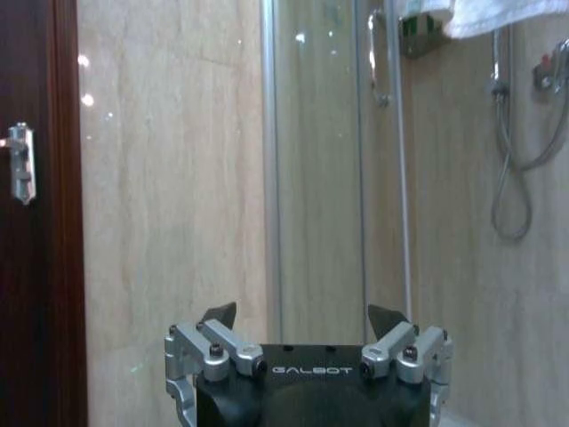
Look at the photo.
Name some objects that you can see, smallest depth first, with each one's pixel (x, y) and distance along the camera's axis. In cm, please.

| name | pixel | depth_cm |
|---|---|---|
| dark wooden door | [43, 375] | 70.6 |
| glass shower door | [317, 128] | 80.2 |
| silver shower hose | [511, 163] | 110.3 |

